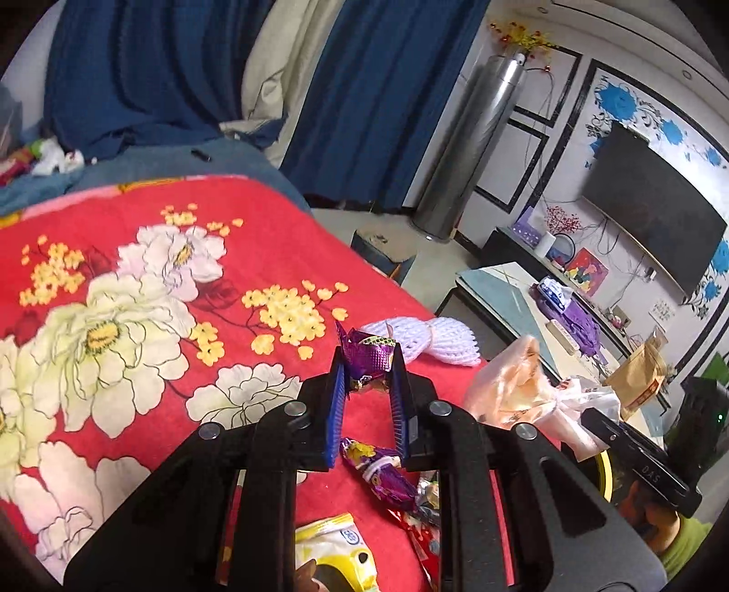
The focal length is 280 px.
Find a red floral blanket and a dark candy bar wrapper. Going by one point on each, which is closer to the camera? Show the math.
Red floral blanket: at (158, 309), depth: about 20.7 cm
Dark candy bar wrapper: at (368, 354), depth: about 10.7 cm
Comparison: 10.7 < 20.7
Closer: dark candy bar wrapper
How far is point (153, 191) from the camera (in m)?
0.349
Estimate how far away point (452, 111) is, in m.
1.980
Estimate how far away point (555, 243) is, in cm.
184.1
